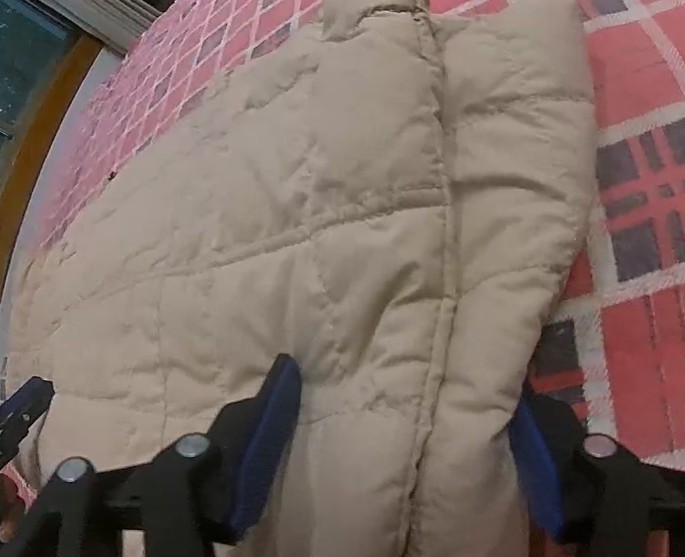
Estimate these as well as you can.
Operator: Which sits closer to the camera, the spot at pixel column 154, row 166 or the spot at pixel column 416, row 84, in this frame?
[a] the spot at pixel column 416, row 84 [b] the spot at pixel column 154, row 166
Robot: [a] the spot at pixel column 416, row 84
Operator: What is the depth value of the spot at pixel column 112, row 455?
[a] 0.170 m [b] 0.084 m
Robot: [a] 0.170 m
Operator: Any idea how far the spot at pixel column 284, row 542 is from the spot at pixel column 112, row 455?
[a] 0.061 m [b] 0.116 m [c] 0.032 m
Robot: [b] 0.116 m
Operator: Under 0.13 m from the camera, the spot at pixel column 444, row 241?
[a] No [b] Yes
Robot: [b] Yes
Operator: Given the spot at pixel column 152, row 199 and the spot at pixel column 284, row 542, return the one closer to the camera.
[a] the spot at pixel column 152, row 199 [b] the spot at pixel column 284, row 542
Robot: [b] the spot at pixel column 284, row 542
